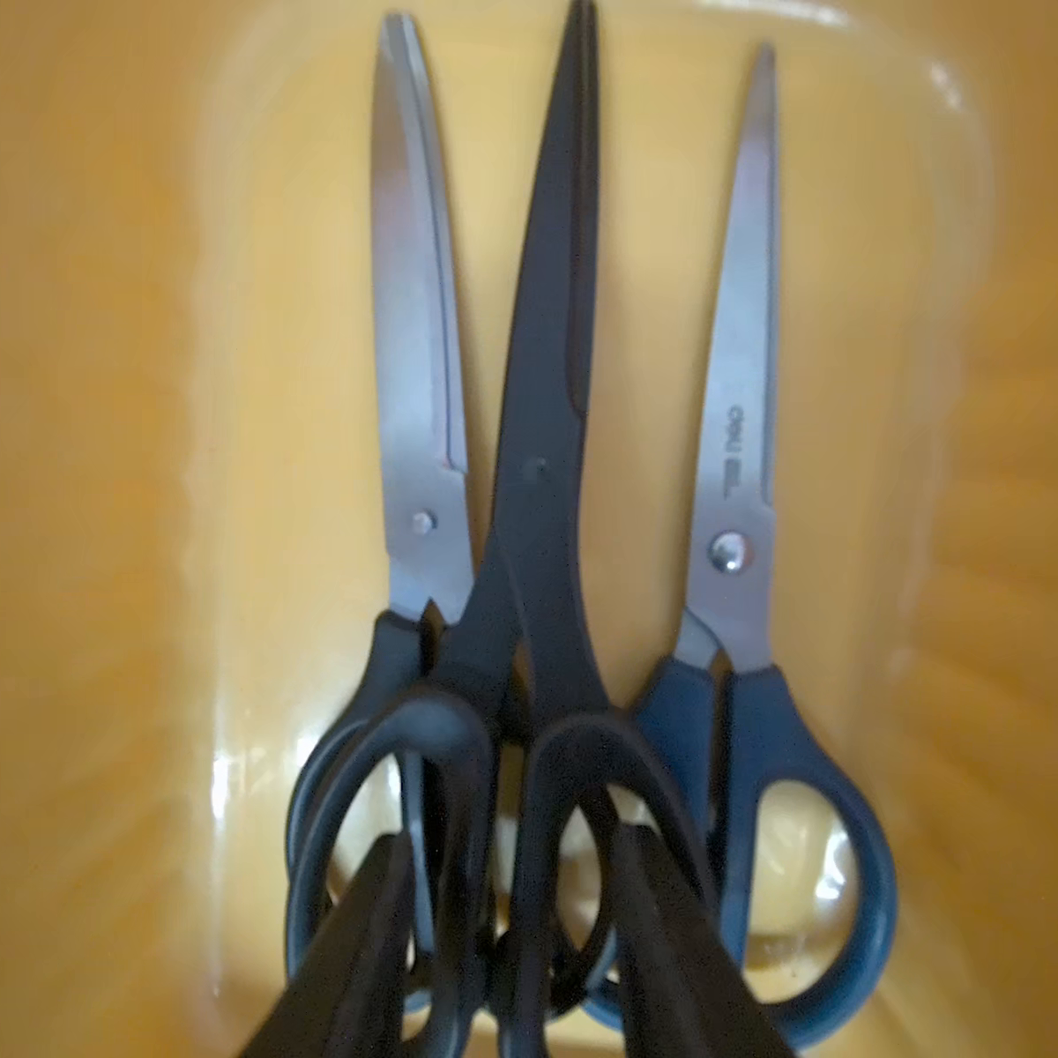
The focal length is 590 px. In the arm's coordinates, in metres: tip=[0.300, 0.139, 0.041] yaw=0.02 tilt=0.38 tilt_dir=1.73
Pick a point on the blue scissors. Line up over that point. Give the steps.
Blue scissors: at (776, 751)
Going straight down, the gripper lands at: (507, 851)
Offset right in the image ≈ 0.047 m
Offset up in the image ≈ 0.013 m
Image right, in the arm's axes = (cos(yaw), sin(yaw)) = (cos(0.02), sin(0.02)) = (1.000, 0.020)
Image up, in the arm's axes = (-sin(yaw), cos(yaw)) = (-0.020, 1.000)
Move = offset right × image right + offset up × image up = 0.047 × (1.000, 0.020) + 0.013 × (-0.020, 1.000) = (0.047, 0.014) m
Target = tip + move = (0.300, 0.139) + (0.047, 0.014) = (0.347, 0.153) m
Distance to move = √(0.047² + 0.014²) = 0.049 m
Lined up before moving (within 0.02 m)? 0.049 ≥ 0.02, so no
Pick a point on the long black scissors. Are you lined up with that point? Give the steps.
Long black scissors: at (447, 721)
Going straight down, the gripper lands at: (507, 851)
Offset right in the image ≈ -0.011 m
Offset up in the image ≈ 0.020 m
Image right, in the arm's axes = (cos(yaw), sin(yaw)) = (cos(0.02), sin(0.02)) = (1.000, 0.020)
Image up, in the arm's axes = (-sin(yaw), cos(yaw)) = (-0.020, 1.000)
Move = offset right × image right + offset up × image up = -0.011 × (1.000, 0.020) + 0.020 × (-0.020, 1.000) = (-0.011, 0.020) m
Target = tip + move = (0.300, 0.139) + (-0.011, 0.020) = (0.289, 0.159) m
Distance to move = √((-0.011)² + 0.020²) = 0.023 m
Lined up (within 0.02 m)? 0.023 ≥ 0.02, so no
